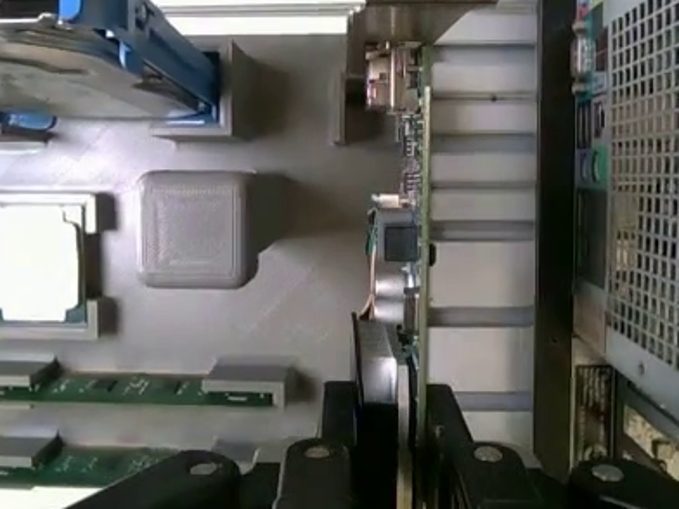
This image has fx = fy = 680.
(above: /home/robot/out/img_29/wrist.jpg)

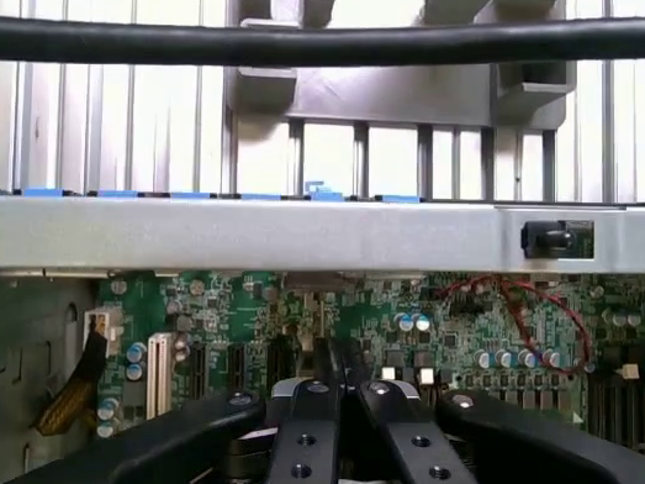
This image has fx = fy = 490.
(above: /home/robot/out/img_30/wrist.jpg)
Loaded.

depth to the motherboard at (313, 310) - 26.9 cm
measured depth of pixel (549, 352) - 28.1 cm
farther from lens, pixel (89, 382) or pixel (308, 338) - pixel (308, 338)
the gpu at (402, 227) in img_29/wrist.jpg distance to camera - 15.2 cm
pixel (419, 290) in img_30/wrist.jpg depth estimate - 27.5 cm
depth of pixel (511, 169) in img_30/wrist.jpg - 30.6 cm
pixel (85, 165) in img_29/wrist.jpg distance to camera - 30.8 cm
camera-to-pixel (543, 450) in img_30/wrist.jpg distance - 9.2 cm
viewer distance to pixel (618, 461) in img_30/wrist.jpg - 8.6 cm
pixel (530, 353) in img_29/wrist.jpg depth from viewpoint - 31.4 cm
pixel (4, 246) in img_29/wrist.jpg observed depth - 29.8 cm
